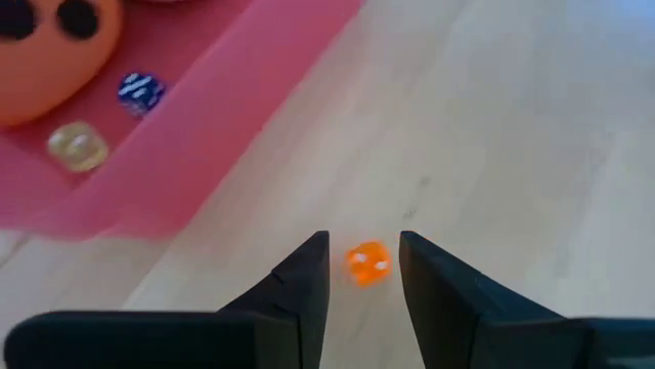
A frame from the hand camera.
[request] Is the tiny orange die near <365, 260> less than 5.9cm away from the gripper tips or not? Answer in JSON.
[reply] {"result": true}
